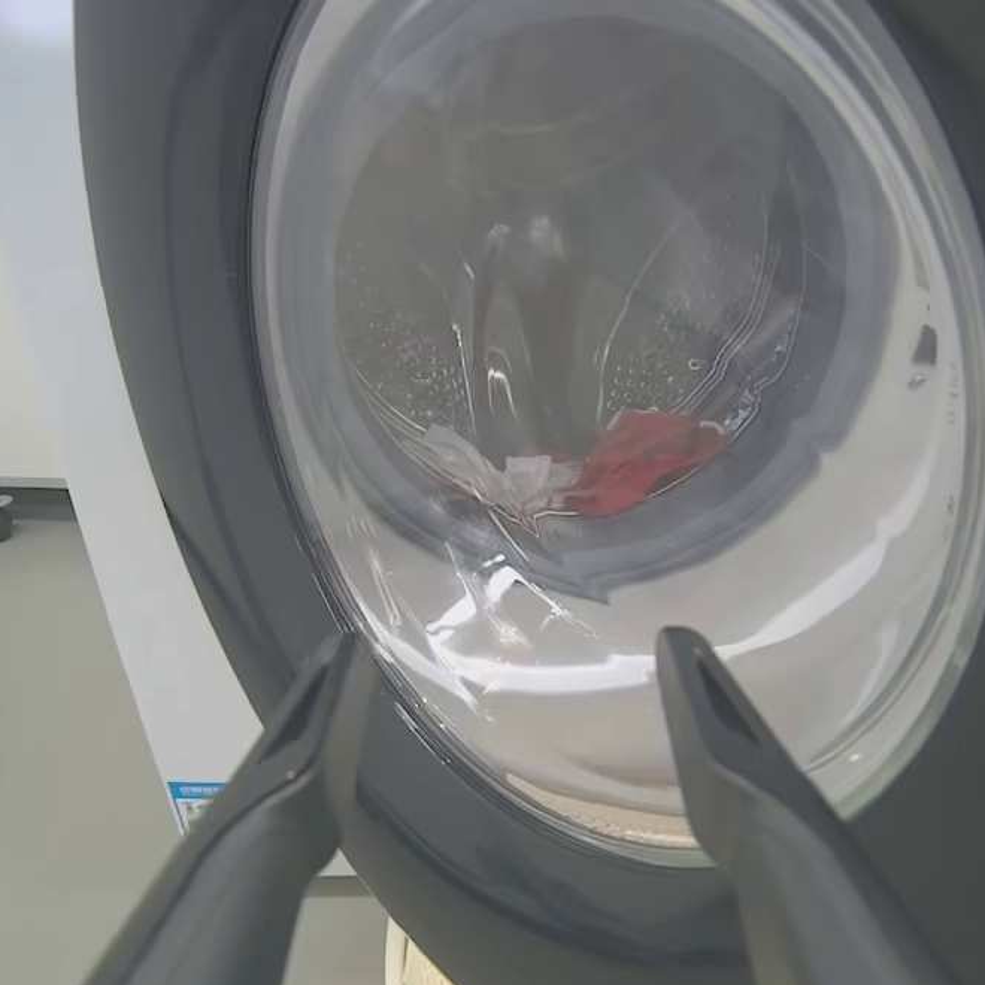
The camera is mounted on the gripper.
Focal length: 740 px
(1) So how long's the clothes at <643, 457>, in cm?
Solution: Maybe 9cm.
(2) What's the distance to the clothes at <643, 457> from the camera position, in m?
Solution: I'd say 0.44m.
